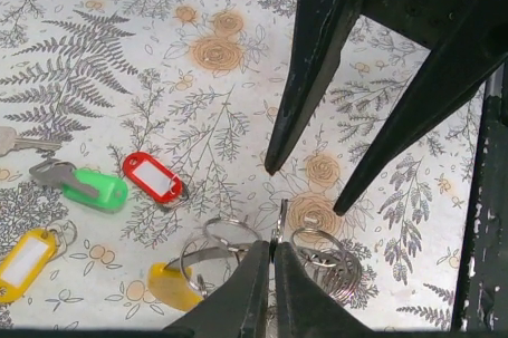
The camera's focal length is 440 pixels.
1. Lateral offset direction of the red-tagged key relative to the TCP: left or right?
left
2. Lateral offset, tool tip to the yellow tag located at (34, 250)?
14.7 centimetres left
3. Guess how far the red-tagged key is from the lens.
30.5 centimetres
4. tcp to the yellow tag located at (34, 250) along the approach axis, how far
6.1 centimetres
